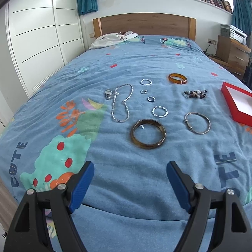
Please report the distance between the lens and the surface at <210, 70>.
(A) 52.5 centimeters
(B) 96.4 centimeters
(C) 324.6 centimeters
(D) 176.9 centimeters
A
What distance separates the surface at <225, 178> from the camera?
(A) 15.5 centimeters
(B) 8.7 centimeters
A
Who is nearer to the camera, the surface at <171, 78> or the surface at <177, 124>?
(A) the surface at <177, 124>
(B) the surface at <171, 78>
A
Is the camera closer to the surface at <176, 219> than to the surface at <103, 113>?
(A) Yes
(B) No
A
